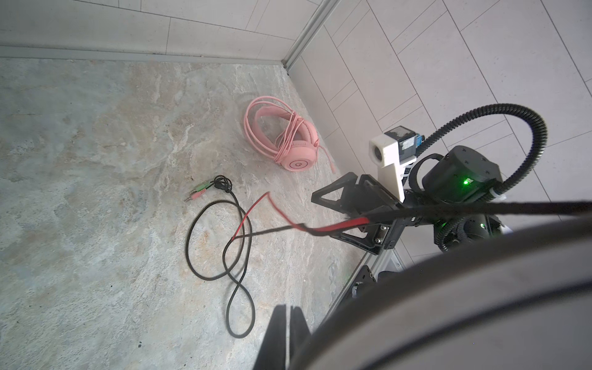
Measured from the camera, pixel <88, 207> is 329 mm away.
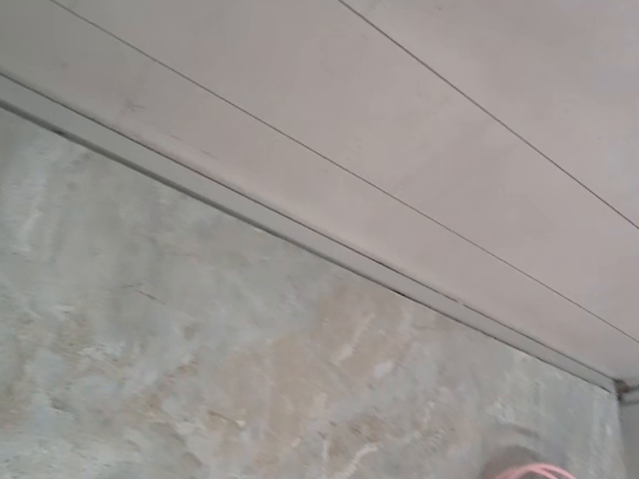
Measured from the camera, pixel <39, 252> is 405 mm away.
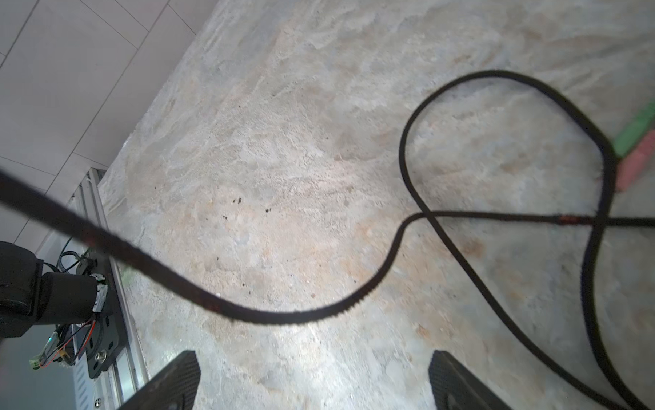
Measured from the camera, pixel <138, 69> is 487 mm away.
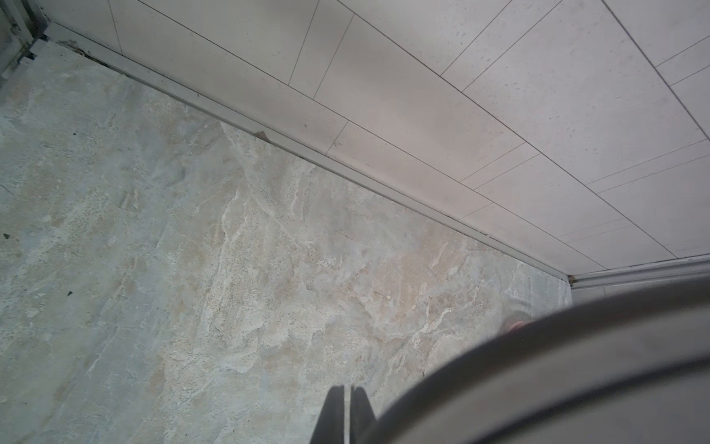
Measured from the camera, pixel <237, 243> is 353 mm away.
